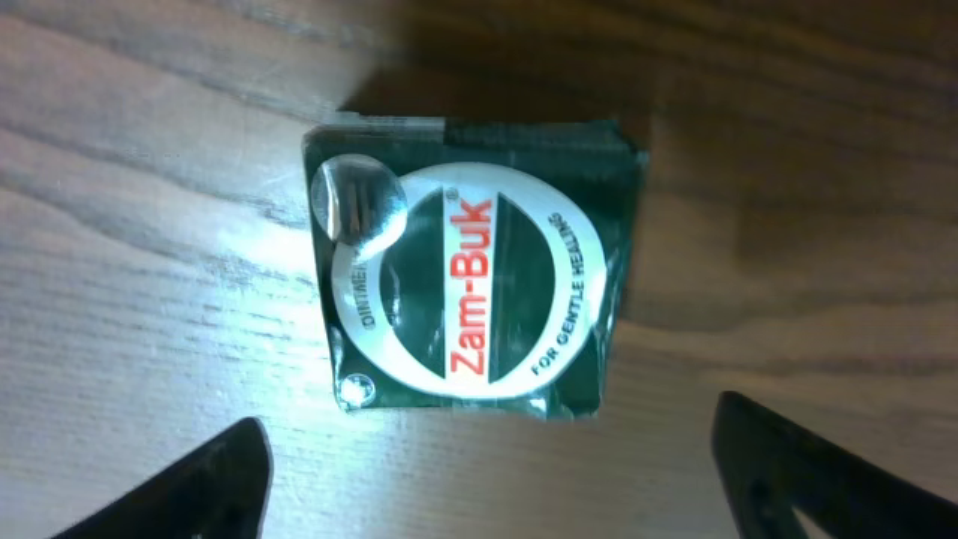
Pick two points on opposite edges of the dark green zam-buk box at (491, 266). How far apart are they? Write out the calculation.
True size ≈ 6.1 cm
Opposite edges: (316, 261), (625, 270)
Size in the image = sqrt((625 - 316)^2 + (270 - 261)^2) = 309 px
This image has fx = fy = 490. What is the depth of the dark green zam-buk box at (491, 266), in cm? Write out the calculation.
Distance from the camera = focal length * true size / size in the image = 490 * 6.1 / 309 = 9.7 cm
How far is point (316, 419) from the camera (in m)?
0.149
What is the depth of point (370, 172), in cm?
8.6
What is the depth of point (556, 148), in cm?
8.5
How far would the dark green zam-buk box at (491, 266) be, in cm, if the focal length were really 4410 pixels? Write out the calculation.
Distance from the camera = focal length * true size / size in the image = 4410 * 6.1 / 309 = 87.1 cm
